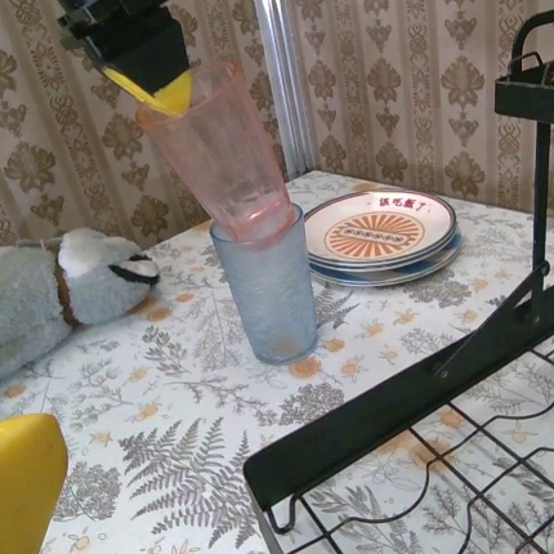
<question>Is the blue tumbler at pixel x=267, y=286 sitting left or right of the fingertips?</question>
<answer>left</answer>
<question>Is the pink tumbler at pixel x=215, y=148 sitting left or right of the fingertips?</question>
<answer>left</answer>
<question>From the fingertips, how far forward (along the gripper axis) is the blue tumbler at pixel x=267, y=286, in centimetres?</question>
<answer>30.4</answer>
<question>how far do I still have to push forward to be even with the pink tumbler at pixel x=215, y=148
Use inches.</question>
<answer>11.3</answer>
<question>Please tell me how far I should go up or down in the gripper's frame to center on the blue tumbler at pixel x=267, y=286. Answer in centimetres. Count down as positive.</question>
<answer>14.2</answer>
